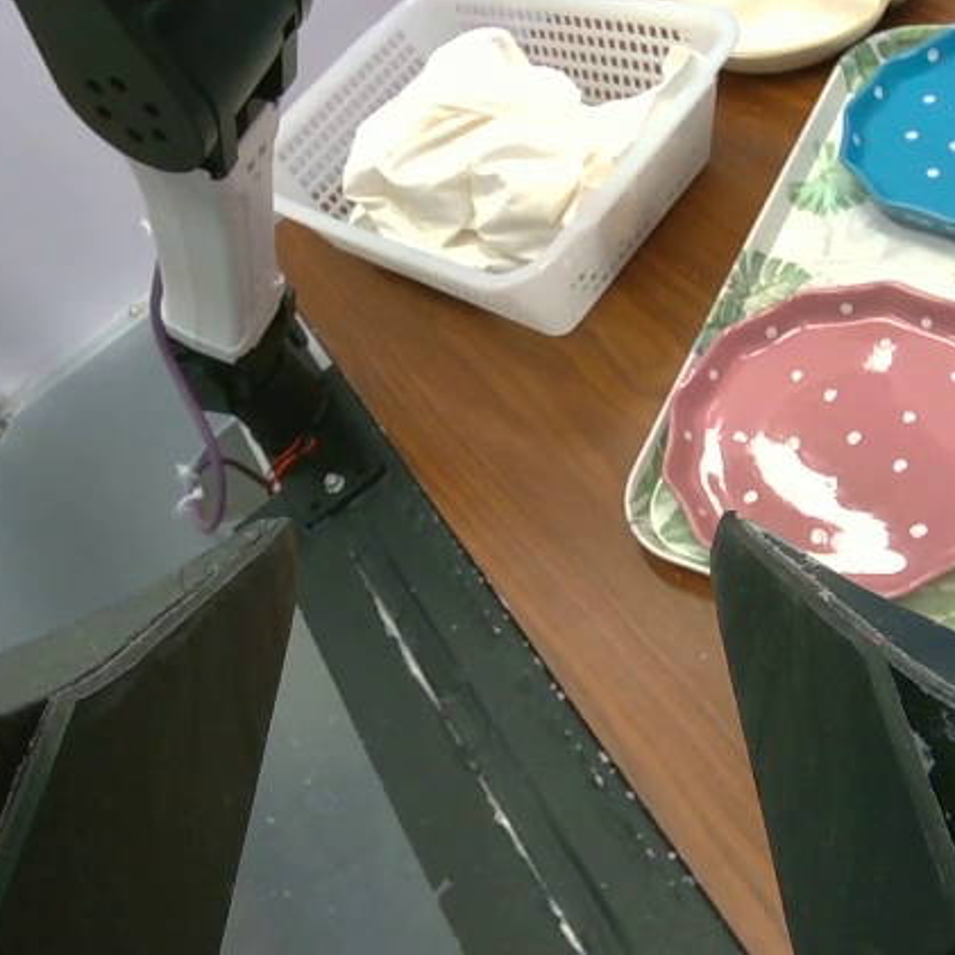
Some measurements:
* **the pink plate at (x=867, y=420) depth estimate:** 19.2 inches
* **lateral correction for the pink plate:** right
